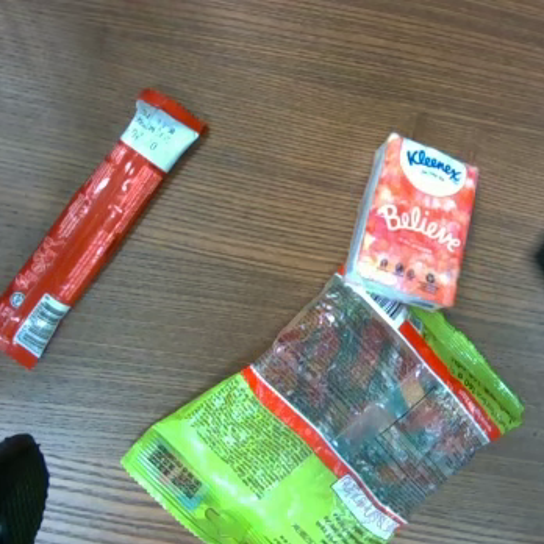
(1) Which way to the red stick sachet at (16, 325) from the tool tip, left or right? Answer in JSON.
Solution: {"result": "left"}
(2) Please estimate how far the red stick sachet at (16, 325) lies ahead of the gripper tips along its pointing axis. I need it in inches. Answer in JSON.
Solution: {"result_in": 5.7}
